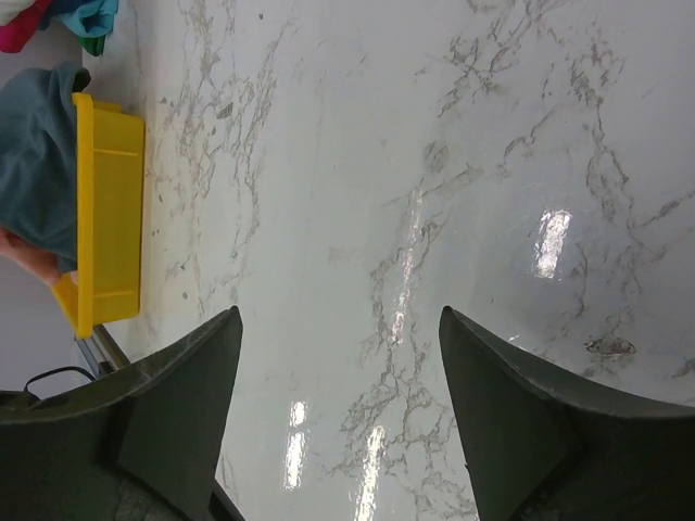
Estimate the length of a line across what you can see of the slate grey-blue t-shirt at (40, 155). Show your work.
True size ≈ 21.5 cm
Edge pixels: (32, 272), (46, 69)
Size in pixels = √((46 − 32)² + (272 − 69)²) = 203 px
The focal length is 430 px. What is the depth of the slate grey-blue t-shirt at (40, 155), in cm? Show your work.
Distance from the camera = focal length × true size / size in pixels = 430 × 21.5 / 203 = 45.5 cm
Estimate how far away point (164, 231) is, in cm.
41.0
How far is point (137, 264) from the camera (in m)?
0.463
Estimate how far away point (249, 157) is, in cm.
28.8
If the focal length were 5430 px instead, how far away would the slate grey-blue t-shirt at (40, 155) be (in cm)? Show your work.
Distance from the camera = focal length × true size / size in pixels = 5430 × 21.5 / 203 = 575.1 cm
